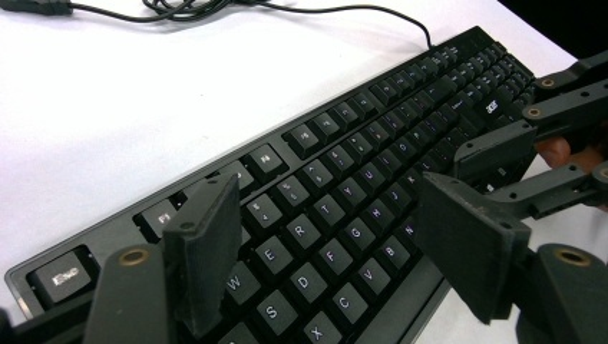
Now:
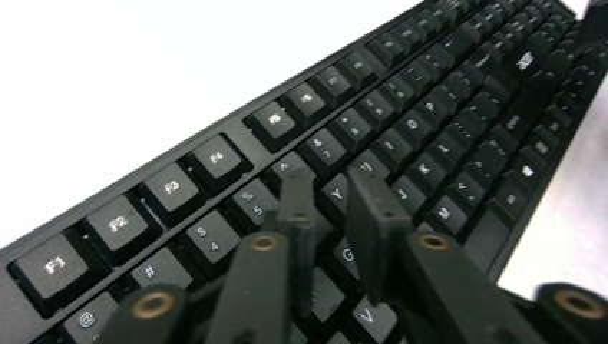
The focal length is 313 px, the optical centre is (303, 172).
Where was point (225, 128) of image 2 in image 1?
[270, 140]
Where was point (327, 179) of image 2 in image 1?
[340, 181]
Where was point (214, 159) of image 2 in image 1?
[264, 160]
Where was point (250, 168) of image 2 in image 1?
[287, 168]
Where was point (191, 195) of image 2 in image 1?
[248, 183]
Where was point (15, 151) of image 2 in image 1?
[120, 147]
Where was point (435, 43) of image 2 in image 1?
[421, 90]
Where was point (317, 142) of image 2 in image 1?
[334, 154]
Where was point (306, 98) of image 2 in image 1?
[326, 123]
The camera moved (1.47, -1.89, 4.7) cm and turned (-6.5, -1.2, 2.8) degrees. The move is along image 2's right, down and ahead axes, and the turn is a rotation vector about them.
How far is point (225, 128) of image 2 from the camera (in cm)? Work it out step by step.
Match in image 1: (270, 140)
Lens distortion: small
Corrected for the turn = (270, 140) rotated by (6.5, 1.2, -2.8) degrees = (274, 105)
Parallax in x = 274 - 225 = 49 px
Pixels from centre = 274 - 303 = -29 px
Depth = (focal length * move right - pixels from centre * move ahead) / parallax = (313 * 1.47 - (-29) * 4.7) / 49 = (460.11 - (-136.3)) / 49 = 596.41 / 49 = 12.2 cm
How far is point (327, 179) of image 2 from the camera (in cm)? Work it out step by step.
Match in image 1: (340, 181)
Lens distortion: small
Corrected for the turn = (340, 181) rotated by (6.5, 1.2, -2.8) degrees = (346, 143)
Parallax in y = 143 - 179 = -36 px
Pixels from centre = 143 - 172 = -29 px
Depth = (focal length * move down - pixels from centre * move ahead) / parallax = (313 * (-1.89) - (-29) * 4.7) / (-36) = (-591.57 - (-136.3)) / (-36) = -455.27 / (-36) = 12.6 cm
